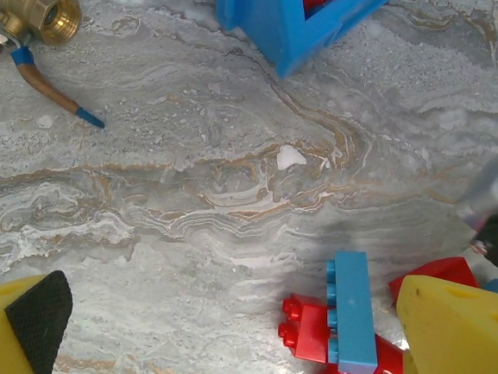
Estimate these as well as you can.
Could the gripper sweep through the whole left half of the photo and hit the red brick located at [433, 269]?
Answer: No.
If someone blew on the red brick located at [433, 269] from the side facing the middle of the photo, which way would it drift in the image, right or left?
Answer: Right.
